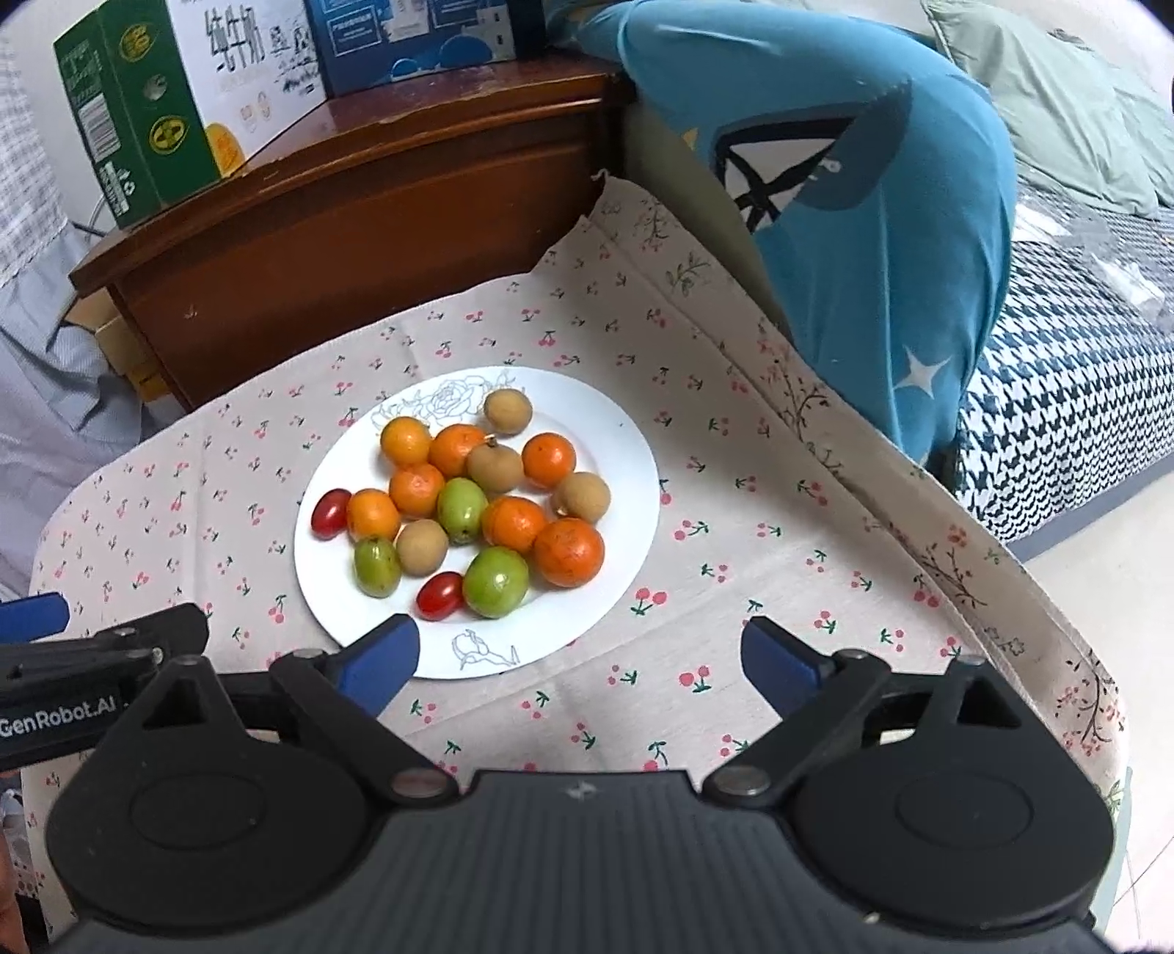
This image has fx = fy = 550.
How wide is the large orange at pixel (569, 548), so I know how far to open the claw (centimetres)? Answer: 3.3 centimeters
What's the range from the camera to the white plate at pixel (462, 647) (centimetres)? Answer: 24.3 centimeters
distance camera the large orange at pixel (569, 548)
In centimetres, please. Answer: 24.7 centimeters
